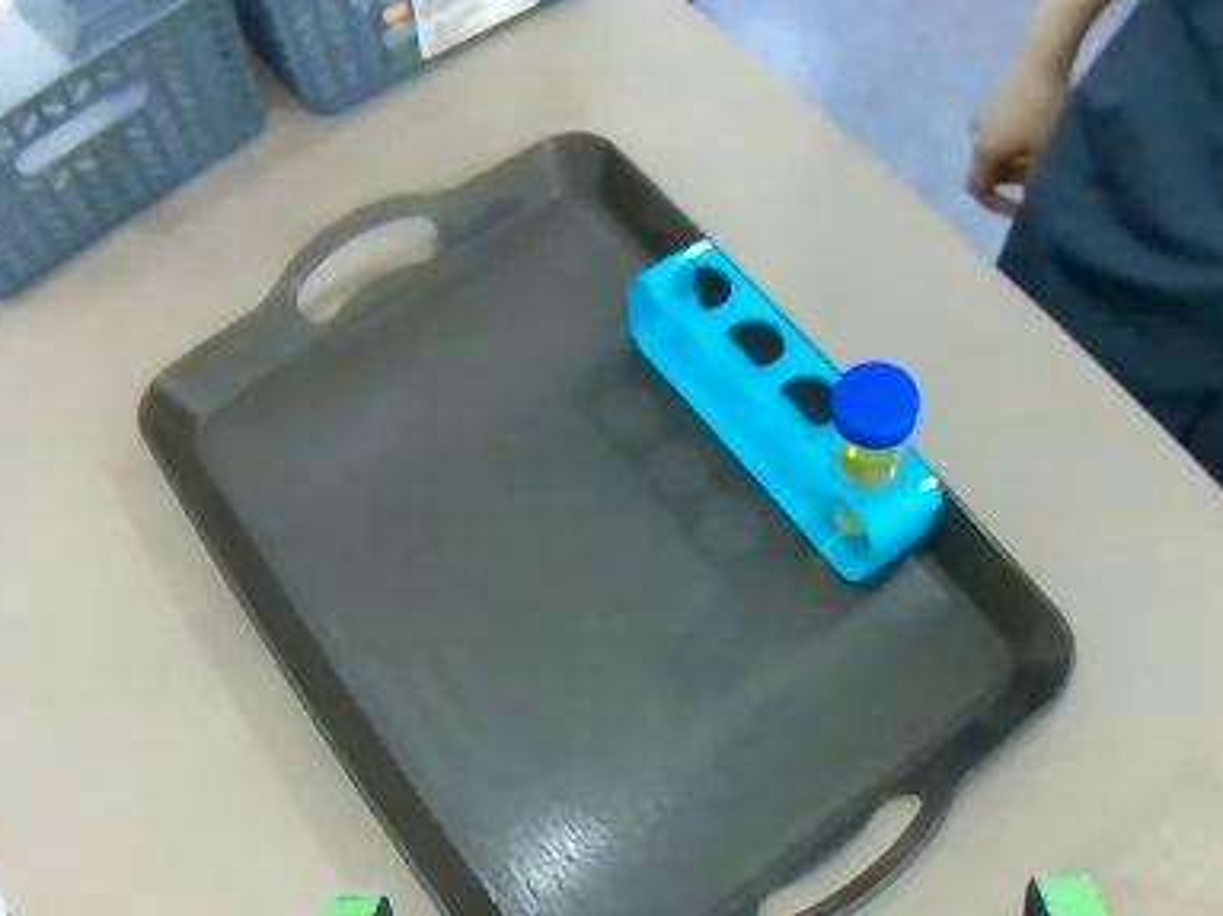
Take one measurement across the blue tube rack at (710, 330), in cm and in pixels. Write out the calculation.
Physical span ≈ 17.4 cm
Edges: (654, 267), (909, 548)
Span in the image = √((909 - 654)² + (548 - 267)²) = 379 px
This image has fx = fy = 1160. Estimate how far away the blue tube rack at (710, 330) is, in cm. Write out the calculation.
Depth = focal length × physical span / span in the image = 1160 × 17.4 / 379 = 53.3 cm
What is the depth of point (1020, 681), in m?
0.501
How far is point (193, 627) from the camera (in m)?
0.519
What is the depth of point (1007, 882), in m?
0.478
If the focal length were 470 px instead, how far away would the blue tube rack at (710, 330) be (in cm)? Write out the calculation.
Depth = focal length × physical span / span in the image = 470 × 17.4 / 379 = 21.6 cm
